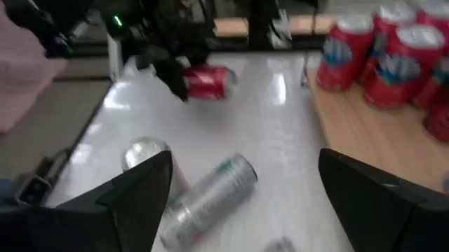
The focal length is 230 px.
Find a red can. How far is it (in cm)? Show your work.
Pixel: (209, 80)
Edge pixels: (210, 65), (210, 99)
Size in pixels = 99 - 65 = 34 px
Real size ≈ 5.4 cm
Depth = focal length * real size / size in pixels = 230 * 5.4 / 34 = 36.5 cm
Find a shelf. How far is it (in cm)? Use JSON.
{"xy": [351, 133], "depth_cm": 36.2}
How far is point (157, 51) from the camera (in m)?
0.355
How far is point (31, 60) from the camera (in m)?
1.861
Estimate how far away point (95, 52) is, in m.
0.639
